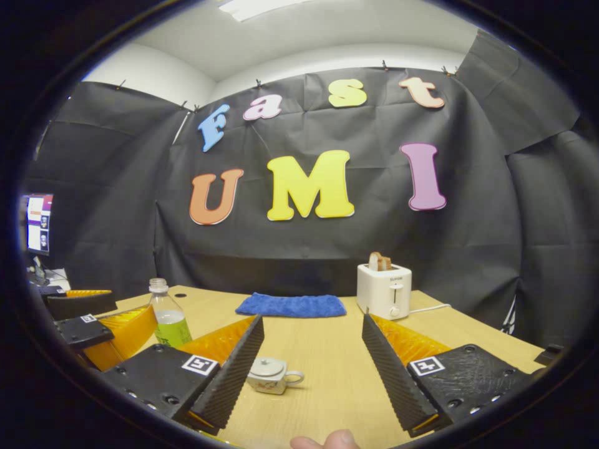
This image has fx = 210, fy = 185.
Measured in 3D, the distance from the spot at pixel <261, 188> to the spot at pixel <414, 262> is 71.8 cm.
Between the spot at pixel <243, 237> and the spot at pixel <410, 360>, the distance is 81.8 cm.
Between the spot at pixel <176, 211> and the spot at pixel <415, 284>, the one that lies farther from the camera is the spot at pixel <176, 211>.
Comparing the spot at pixel <414, 262> with the spot at pixel <410, 360>, the nearer to the camera is the spot at pixel <410, 360>.
The spot at pixel <261, 188> has a depth from the camera of 84.6 cm.
The range from the camera to the spot at pixel <243, 237> is 82.8 cm.
The distance from the camera to the spot at pixel <465, 180> is 55.6 cm.
